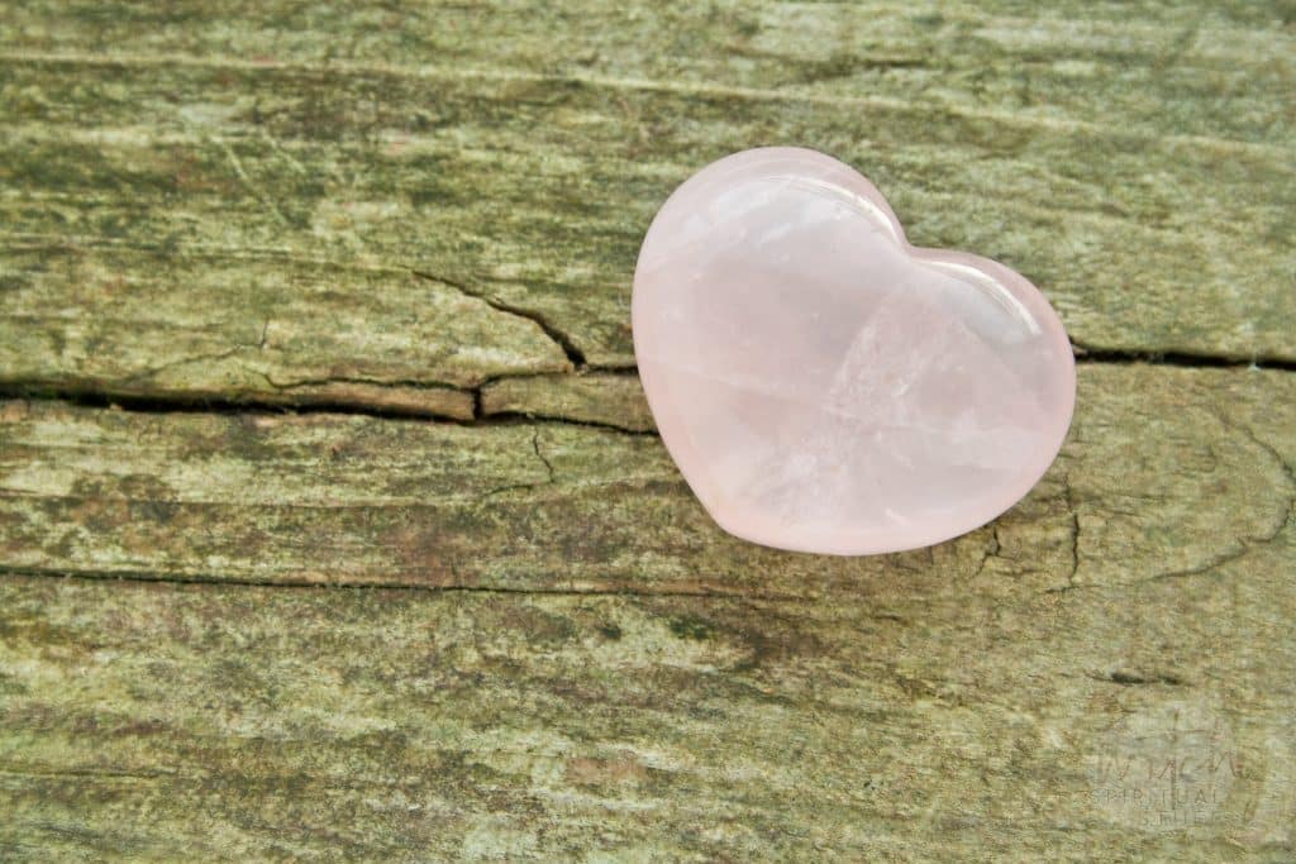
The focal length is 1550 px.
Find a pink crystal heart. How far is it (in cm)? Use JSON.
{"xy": [839, 362], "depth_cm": 14.8}
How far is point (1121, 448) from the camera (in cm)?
16.2
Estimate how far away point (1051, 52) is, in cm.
16.8
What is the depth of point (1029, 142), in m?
0.167
